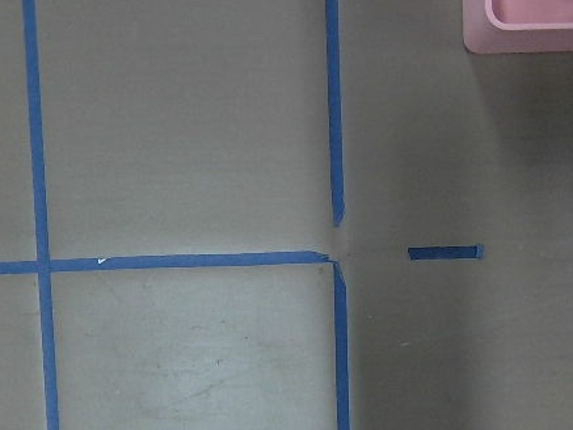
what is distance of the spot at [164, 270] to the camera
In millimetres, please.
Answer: Depth: 504 mm.
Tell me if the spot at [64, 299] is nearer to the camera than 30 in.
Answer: Yes.
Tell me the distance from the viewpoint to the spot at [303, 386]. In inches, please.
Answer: About 19.6 in.
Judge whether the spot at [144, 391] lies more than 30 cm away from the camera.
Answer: Yes.
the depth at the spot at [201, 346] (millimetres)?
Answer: Depth: 503 mm.
